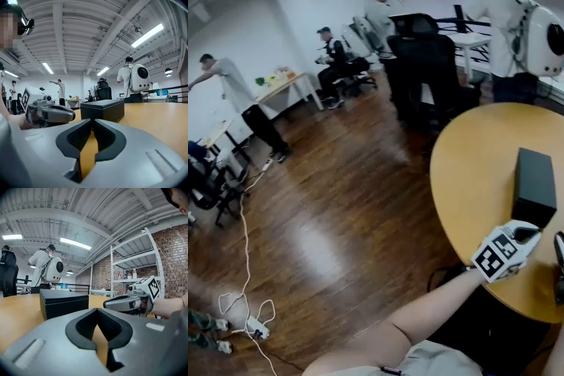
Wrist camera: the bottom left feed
* **the box seen at (63, 302) camera distance:** 15.9 cm
* **more remote of point (51, 301) and point (82, 281):** point (82, 281)
* **point (75, 308) range from camera:** 19.3 cm
* **point (55, 303) vs point (135, 280) nearer:** point (55, 303)
* **point (60, 302) distance from viewpoint:** 15.2 cm
